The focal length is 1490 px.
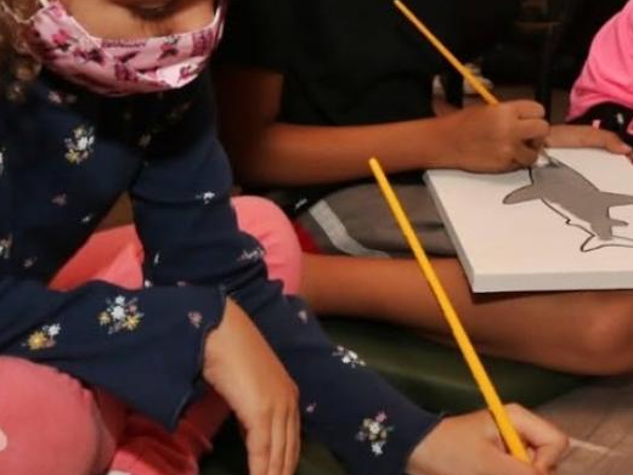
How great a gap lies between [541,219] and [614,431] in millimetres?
237

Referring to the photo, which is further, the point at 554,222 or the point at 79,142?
the point at 554,222

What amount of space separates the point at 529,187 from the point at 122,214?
90 centimetres

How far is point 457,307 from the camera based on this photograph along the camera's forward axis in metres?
1.47

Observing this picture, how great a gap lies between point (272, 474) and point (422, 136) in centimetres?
68

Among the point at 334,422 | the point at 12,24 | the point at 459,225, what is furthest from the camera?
the point at 459,225

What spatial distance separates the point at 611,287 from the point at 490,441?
16.8 inches

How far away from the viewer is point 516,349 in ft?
4.75

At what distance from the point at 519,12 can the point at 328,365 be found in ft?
5.82

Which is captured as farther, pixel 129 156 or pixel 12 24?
pixel 129 156

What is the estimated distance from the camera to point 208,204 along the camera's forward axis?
1.08 meters

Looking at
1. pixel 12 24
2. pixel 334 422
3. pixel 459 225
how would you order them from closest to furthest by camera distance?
1. pixel 12 24
2. pixel 334 422
3. pixel 459 225

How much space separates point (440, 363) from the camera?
4.74 ft

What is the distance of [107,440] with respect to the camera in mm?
964

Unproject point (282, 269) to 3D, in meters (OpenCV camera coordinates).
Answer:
(-0.03, 0.03, 1.29)

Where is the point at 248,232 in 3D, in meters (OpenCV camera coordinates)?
(-0.06, 0.00, 1.21)

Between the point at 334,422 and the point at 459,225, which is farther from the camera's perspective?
the point at 459,225

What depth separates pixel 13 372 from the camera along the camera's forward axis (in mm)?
896

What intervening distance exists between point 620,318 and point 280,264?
1.12 feet

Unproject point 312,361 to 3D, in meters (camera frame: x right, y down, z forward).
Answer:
(0.00, 0.09, 1.05)

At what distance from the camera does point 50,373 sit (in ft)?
2.98

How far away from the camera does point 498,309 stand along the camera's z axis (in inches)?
56.7

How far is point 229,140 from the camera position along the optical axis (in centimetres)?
154
